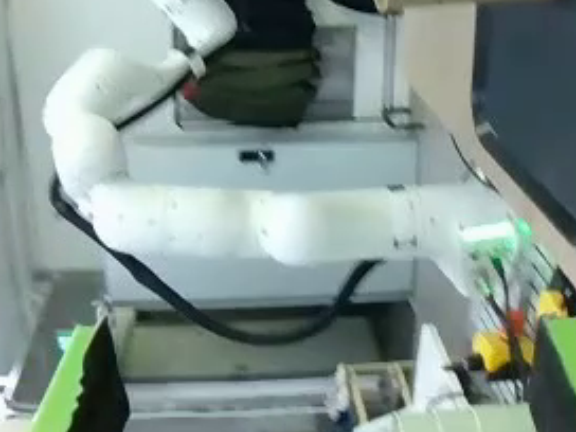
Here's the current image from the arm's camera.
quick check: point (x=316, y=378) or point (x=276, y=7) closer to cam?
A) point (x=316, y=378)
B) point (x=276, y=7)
B) point (x=276, y=7)

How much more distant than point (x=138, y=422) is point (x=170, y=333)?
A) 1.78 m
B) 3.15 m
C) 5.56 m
A) 1.78 m

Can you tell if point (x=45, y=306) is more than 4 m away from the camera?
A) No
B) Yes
B) Yes

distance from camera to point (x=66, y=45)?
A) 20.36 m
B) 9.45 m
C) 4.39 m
C) 4.39 m

